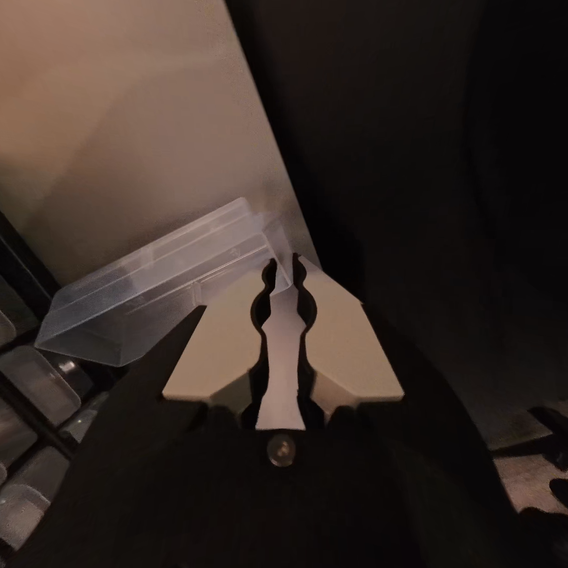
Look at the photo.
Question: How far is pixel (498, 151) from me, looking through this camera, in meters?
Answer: 0.158m

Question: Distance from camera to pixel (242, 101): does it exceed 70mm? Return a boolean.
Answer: True

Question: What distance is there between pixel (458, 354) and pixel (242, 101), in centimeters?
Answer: 26.7cm

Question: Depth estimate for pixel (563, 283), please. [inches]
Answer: 6.9in

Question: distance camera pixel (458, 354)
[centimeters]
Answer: 21.6cm

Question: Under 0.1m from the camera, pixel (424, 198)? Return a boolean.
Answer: False

